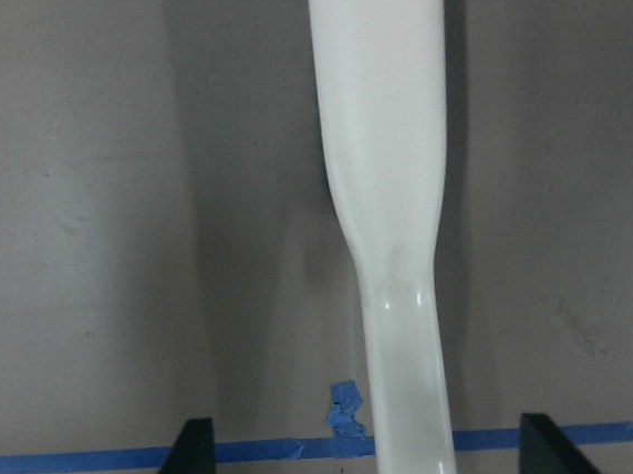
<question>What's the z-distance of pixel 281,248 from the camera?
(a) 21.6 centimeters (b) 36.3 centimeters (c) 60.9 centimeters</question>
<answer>a</answer>
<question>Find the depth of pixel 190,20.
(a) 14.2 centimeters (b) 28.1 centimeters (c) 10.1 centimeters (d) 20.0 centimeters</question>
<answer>d</answer>
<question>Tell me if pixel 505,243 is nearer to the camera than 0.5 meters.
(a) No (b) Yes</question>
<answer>b</answer>
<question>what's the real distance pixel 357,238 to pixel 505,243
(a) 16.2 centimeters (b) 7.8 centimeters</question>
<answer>b</answer>
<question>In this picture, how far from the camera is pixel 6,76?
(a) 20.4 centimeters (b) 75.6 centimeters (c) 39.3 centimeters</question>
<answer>a</answer>
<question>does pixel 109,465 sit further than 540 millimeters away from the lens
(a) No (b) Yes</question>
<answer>a</answer>
